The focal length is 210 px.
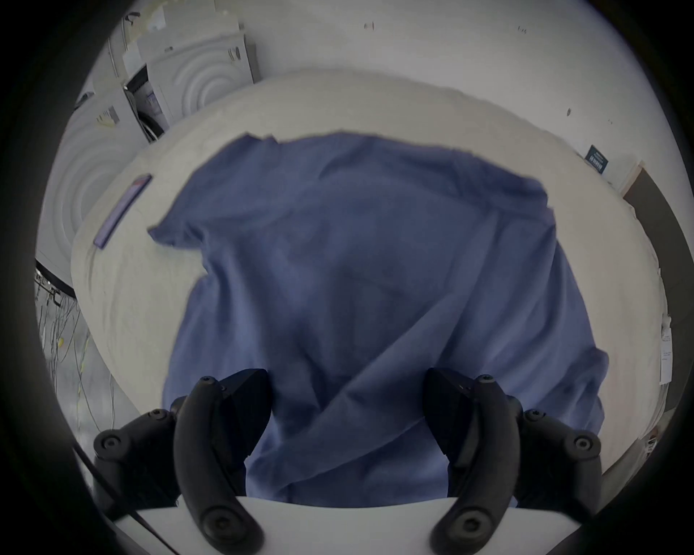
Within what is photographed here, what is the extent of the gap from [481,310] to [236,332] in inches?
6.57

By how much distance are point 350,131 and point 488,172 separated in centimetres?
18.0

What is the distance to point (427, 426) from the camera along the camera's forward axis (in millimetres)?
95

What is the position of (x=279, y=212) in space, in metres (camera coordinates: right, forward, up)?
(-0.059, 0.165, 0.057)

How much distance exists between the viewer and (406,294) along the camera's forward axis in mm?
131

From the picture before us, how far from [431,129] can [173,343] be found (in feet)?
1.323

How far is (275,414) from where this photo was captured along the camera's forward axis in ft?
0.322

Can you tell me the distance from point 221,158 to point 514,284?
36.6 cm

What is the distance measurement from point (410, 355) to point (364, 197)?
132mm

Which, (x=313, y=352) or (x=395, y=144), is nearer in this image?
(x=313, y=352)

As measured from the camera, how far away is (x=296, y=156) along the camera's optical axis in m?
0.204

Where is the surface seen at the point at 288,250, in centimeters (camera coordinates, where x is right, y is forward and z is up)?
(-4.4, 14.7, 2.0)

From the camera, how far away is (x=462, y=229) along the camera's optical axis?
0.506 feet

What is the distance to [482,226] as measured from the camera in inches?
6.08

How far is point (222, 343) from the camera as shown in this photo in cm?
11.6

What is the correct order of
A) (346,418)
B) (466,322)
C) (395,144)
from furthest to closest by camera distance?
(395,144) → (466,322) → (346,418)

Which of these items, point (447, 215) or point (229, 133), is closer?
point (447, 215)

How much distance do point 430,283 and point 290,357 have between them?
103 millimetres

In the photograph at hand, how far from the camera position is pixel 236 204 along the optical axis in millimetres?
173

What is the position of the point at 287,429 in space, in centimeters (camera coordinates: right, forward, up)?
(-3.5, 9.5, -8.8)

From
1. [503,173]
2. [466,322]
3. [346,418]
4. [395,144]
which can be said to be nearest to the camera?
[346,418]

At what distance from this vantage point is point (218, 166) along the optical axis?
210 mm

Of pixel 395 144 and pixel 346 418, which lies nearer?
pixel 346 418
